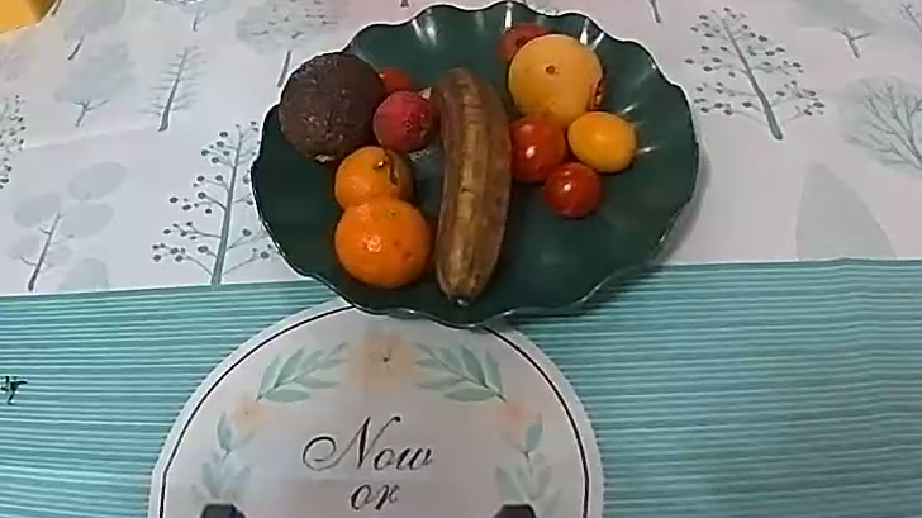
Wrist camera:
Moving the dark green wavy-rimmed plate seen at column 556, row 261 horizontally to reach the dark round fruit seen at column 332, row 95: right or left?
Left
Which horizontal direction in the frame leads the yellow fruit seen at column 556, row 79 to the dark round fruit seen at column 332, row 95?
Left
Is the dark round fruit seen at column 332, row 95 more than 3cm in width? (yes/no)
Yes
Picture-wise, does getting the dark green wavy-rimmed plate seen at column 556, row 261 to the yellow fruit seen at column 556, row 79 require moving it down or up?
Up
